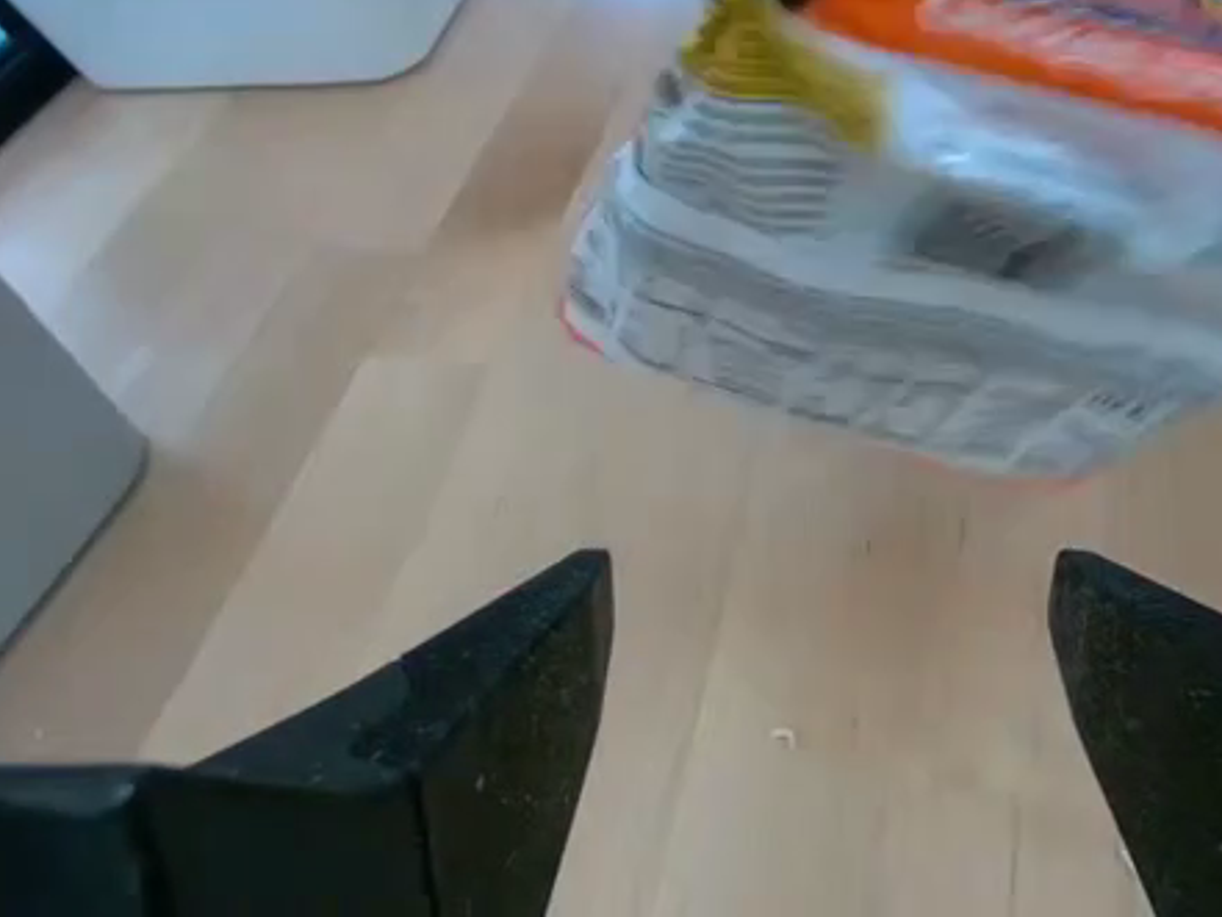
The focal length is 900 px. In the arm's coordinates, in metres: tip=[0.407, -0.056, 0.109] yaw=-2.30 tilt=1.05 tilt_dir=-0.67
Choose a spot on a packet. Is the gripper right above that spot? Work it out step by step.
Packet: at (993, 209)
Spot straight below the gripper: (839, 840)
Gap right in the picture ~ 0.026 m
Gap up in the picture ~ 0.050 m
Picture right, in the arm's axes = (cos(yaw), sin(yaw)) = (cos(-2.30), sin(-2.30)) = (-0.666, -0.746)
Picture up, in the arm's axes = (-sin(yaw), cos(yaw)) = (0.746, -0.666)
Move = gap right * picture right + gap up * picture up = 0.026 * (-0.666, -0.746) + 0.050 * (0.746, -0.666) = (0.020, -0.053) m
New position = tip + move = (0.407, -0.056) + (0.020, -0.053) = (0.427, -0.109) m
Length of the move = sqrt(0.020**2 + (-0.053)**2) = 0.057 m
Lined up (within 0.02 m)? 0.057 >= 0.02, so no
